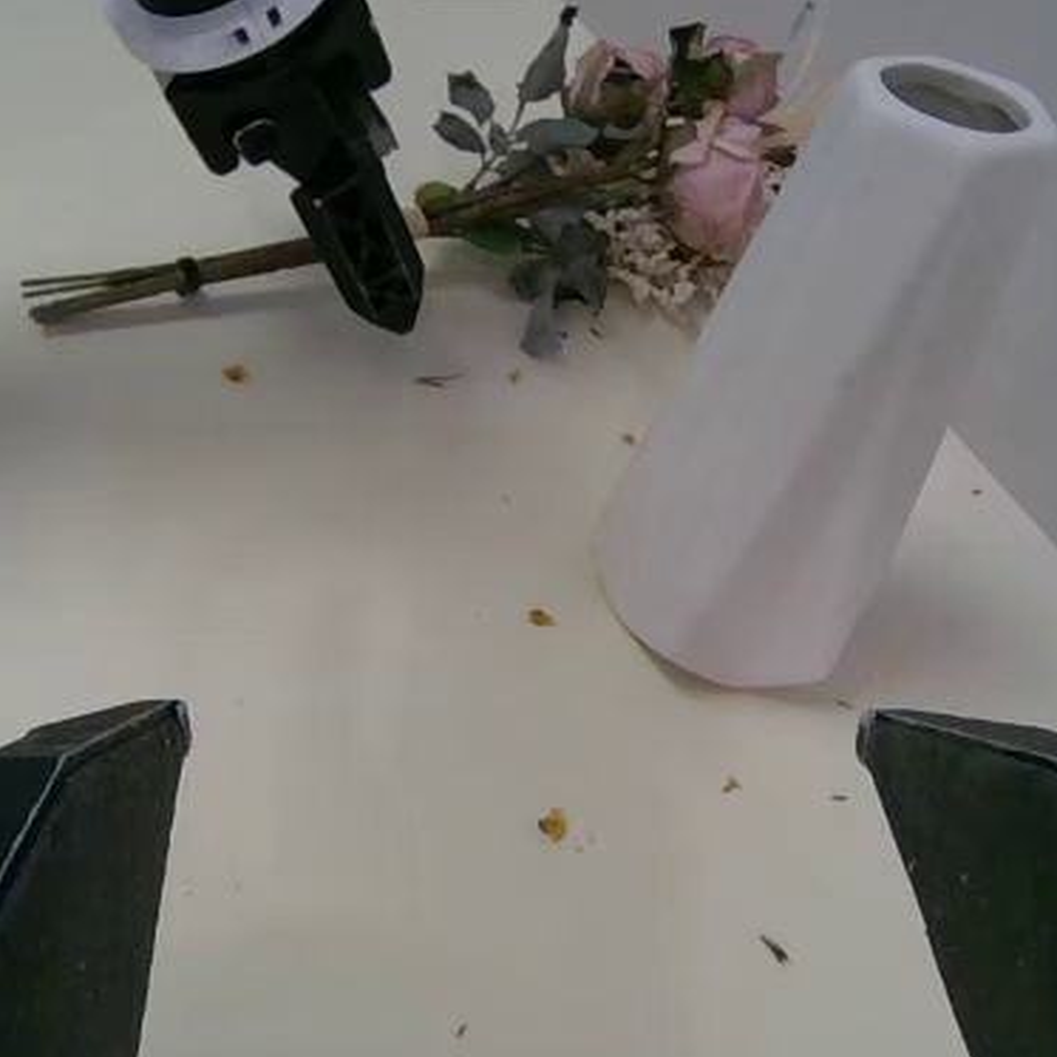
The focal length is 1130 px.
Length of the cone vase, in inches? Format: JSON -> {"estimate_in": 6.0}
Is the cone vase's width under 5 in? Format: JSON -> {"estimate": true}
Not the pixel distance, the real one: how far is the roses from the cone vase, in inches? Format: JSON -> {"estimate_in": 8.1}
